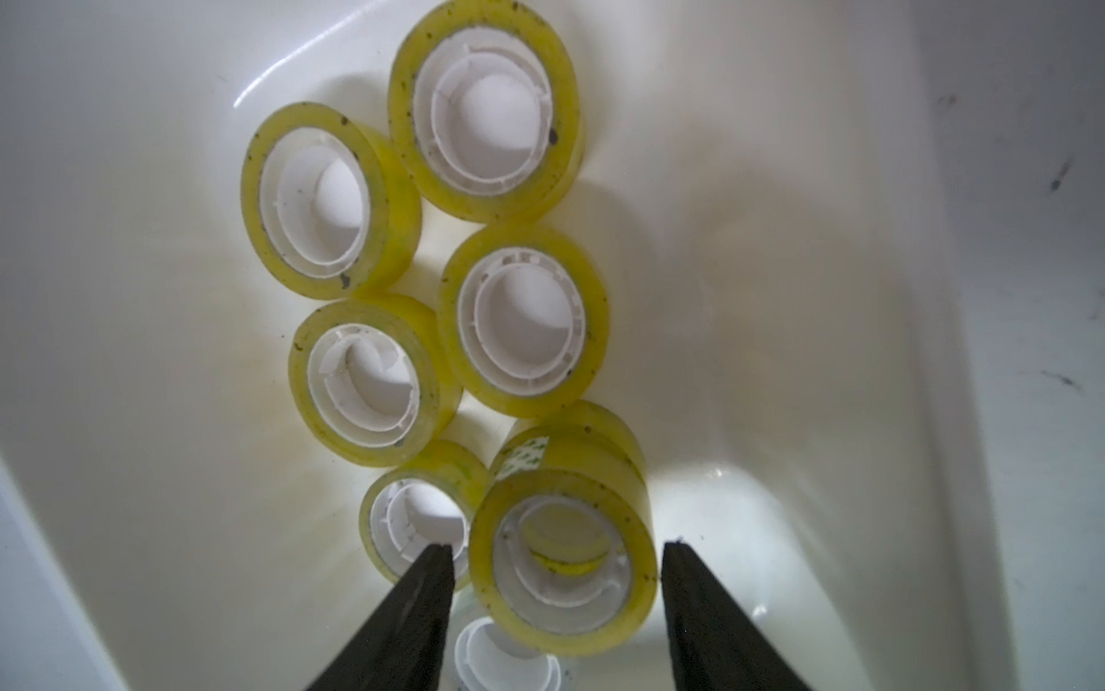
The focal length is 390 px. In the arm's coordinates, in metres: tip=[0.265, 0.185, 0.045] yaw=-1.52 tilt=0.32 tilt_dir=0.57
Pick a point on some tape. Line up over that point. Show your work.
Tape: pixel (331, 205)
Where the gripper would land: (553, 564)
Gap right in the picture: about -0.071 m
Gap up in the picture: about 0.083 m
Picture right, in the arm's axes = (cos(yaw), sin(yaw)) = (cos(-1.52), sin(-1.52)) = (0.051, -0.999)
Picture up, in the arm's axes = (-sin(yaw), cos(yaw)) = (0.999, 0.051)
Move = gap right * picture right + gap up * picture up = -0.071 * (0.051, -0.999) + 0.083 * (0.999, 0.051) = (0.079, 0.075) m
New position = tip + move = (0.265, 0.185) + (0.079, 0.075) = (0.344, 0.260) m
Length of the move = sqrt(0.079^2 + 0.075^2) = 0.109 m
Lined up already (within 0.02 m)? 0.109 >= 0.02, so no
